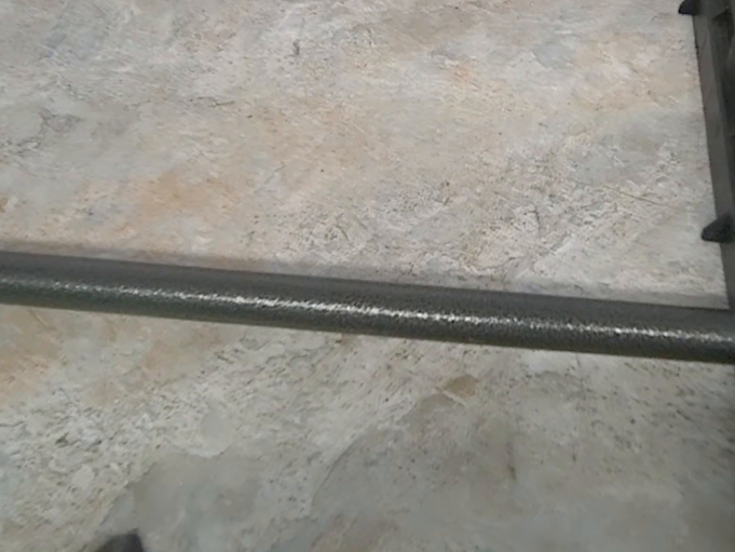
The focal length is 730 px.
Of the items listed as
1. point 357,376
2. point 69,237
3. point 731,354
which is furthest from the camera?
point 69,237

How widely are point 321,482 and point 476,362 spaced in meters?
0.047

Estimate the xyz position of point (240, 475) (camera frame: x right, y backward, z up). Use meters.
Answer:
(-0.028, -0.194, -0.043)

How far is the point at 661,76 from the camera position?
0.245m

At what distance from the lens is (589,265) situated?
0.685 feet

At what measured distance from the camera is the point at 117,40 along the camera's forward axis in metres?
0.290

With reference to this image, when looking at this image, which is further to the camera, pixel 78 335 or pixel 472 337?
pixel 78 335

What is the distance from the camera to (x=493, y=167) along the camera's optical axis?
232mm

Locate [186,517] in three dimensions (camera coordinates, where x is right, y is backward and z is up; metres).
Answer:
(-0.039, -0.191, -0.051)

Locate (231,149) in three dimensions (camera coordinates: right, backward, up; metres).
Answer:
(-0.043, -0.252, 0.040)

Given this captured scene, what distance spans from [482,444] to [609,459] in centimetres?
3.2

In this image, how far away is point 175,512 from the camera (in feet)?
0.632

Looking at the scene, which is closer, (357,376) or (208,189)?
(357,376)

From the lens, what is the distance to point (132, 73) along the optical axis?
0.279 meters

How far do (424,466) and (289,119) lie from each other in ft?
0.405

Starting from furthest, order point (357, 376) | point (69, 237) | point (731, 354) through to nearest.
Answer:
point (69, 237), point (357, 376), point (731, 354)

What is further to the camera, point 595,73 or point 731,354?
point 595,73

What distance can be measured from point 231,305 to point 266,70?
104 mm

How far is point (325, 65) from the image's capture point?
0.268 m

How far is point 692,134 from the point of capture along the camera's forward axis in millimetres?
229

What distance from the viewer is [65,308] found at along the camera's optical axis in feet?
0.706

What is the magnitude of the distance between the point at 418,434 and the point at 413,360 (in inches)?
0.77

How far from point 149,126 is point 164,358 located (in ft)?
0.280
